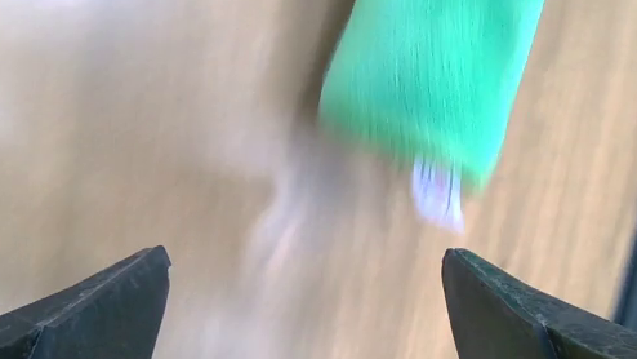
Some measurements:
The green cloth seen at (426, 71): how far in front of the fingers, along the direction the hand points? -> 2.3 inches or so.
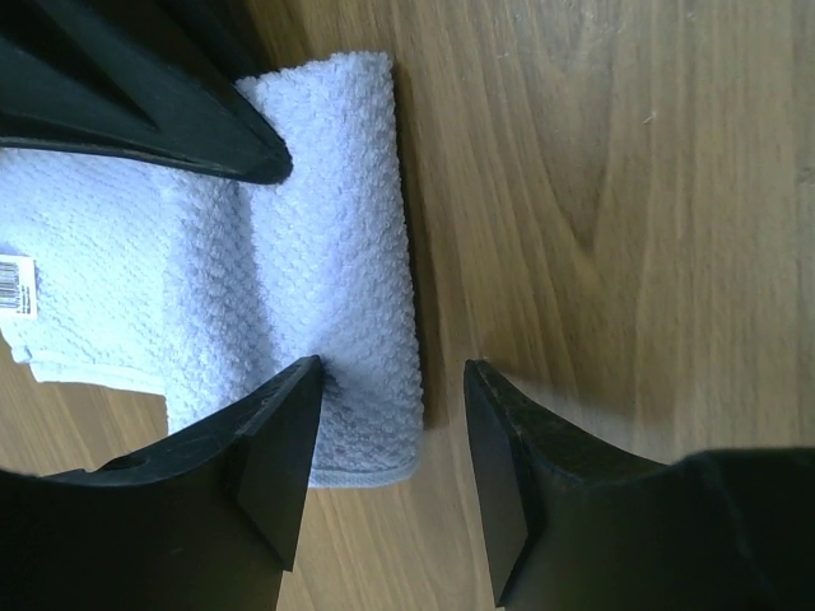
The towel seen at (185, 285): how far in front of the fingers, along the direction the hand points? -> 0.9 inches or so.
